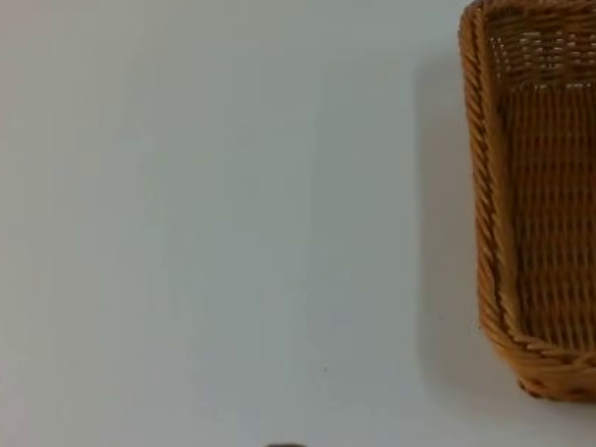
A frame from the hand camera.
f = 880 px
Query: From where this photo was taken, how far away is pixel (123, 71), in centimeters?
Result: 64.3 centimeters
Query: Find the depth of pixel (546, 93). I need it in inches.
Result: 23.5 inches
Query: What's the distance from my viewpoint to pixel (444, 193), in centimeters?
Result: 55.2 centimeters
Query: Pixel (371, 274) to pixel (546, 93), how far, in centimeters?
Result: 19.3 centimeters
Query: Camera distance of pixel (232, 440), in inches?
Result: 17.2 inches
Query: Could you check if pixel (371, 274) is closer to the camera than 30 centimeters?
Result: nope
